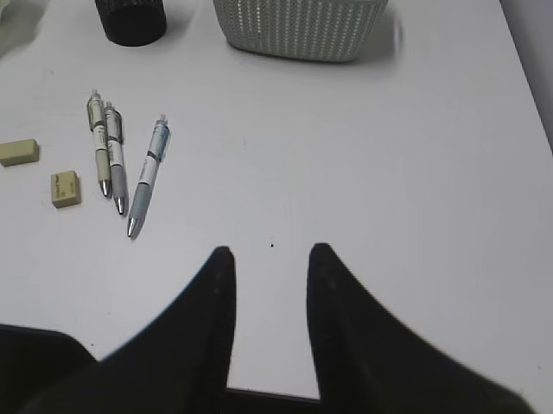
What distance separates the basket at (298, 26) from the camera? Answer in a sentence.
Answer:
Its depth is about 46 cm.
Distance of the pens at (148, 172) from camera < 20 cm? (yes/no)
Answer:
no
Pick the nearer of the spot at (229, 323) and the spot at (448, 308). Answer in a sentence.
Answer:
I'd say the spot at (229, 323).
